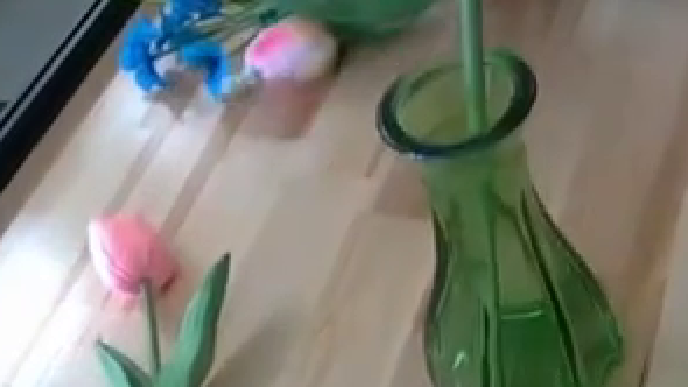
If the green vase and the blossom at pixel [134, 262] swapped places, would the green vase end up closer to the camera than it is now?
no

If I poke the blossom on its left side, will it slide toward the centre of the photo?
yes

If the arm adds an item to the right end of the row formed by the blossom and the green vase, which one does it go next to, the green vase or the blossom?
the green vase

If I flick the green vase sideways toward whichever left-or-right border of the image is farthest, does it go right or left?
left

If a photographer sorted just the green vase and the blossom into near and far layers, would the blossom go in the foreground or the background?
the background

